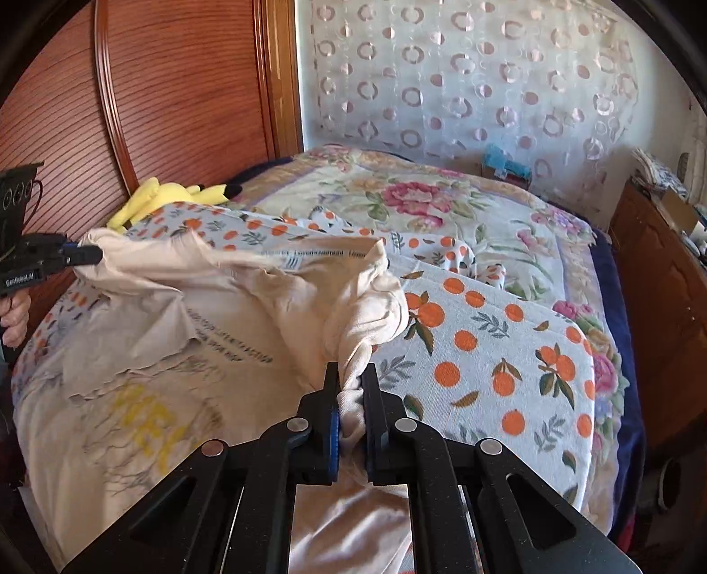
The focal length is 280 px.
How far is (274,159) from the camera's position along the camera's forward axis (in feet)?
3.846

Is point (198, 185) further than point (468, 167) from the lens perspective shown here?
No

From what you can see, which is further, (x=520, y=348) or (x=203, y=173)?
(x=203, y=173)

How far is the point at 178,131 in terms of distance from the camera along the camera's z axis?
69.8 centimetres

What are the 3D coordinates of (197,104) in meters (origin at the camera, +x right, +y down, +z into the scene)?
(-0.546, -0.659, 0.710)

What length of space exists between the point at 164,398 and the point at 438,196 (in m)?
0.967

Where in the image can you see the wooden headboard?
[182,86]

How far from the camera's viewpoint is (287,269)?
0.216m

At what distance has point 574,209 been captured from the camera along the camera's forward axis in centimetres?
133.2

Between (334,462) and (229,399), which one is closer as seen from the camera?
(334,462)

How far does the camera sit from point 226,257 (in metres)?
0.222

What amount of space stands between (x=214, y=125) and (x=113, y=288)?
931 mm

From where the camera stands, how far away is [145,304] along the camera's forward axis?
0.205 m

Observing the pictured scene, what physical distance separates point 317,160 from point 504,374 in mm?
1119

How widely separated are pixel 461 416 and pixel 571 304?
643 millimetres

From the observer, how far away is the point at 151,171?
670mm

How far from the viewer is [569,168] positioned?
121.1 cm

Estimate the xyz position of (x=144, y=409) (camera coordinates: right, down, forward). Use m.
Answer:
(-0.156, 0.088, 0.148)
